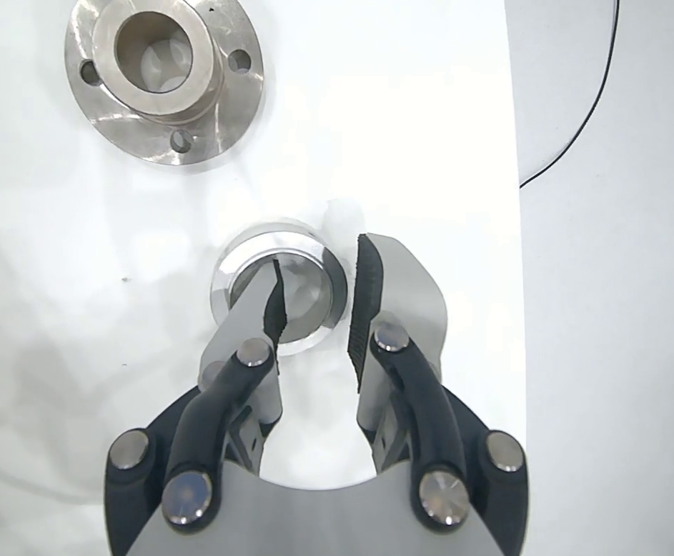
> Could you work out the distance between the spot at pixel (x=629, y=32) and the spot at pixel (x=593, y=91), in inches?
7.0
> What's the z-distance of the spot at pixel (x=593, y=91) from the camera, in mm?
744
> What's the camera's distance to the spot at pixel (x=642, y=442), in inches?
51.3
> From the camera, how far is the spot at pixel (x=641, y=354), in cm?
107.8
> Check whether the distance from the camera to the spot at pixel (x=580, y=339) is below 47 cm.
No.
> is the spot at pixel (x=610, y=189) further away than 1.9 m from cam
No.
